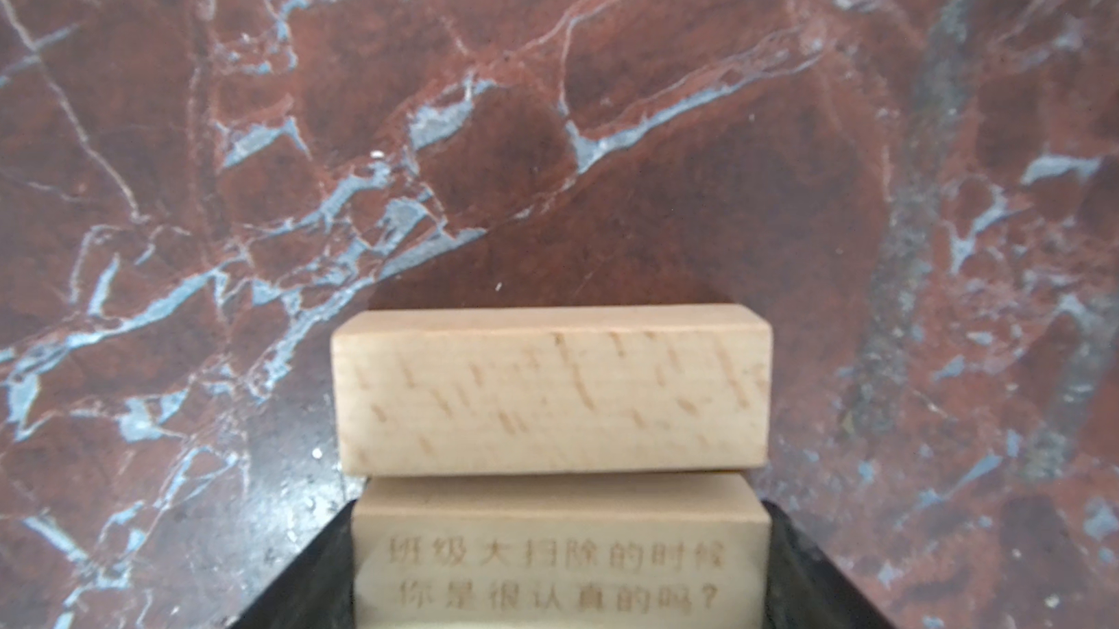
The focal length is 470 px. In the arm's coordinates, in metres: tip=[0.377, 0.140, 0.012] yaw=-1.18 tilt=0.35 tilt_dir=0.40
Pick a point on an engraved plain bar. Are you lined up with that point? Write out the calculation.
Engraved plain bar: pixel (556, 575)
Going straight down, the gripper lands at: (549, 522)
Error right in the picture ≈ 0.002 m
Error up in the picture ≈ 0.002 m
Picture right, in the arm's axes = (cos(yaw), sin(yaw)) = (cos(-1.18), sin(-1.18)) = (0.381, -0.925)
Picture up, in the arm's axes = (-sin(yaw), cos(yaw)) = (0.925, 0.381)
Move = error right × picture right + error up × picture up = 0.002 × (0.381, -0.925) + 0.002 × (0.925, 0.381) = (0.003, -0.001) m
Goal = tip + move = (0.377, 0.140) + (0.003, -0.001) = (0.380, 0.139) m
Distance to move = √(0.003² + (-0.001)²) = 0.003 m
Lined up (within 0.02 m)? 0.003 < 0.02, so yes
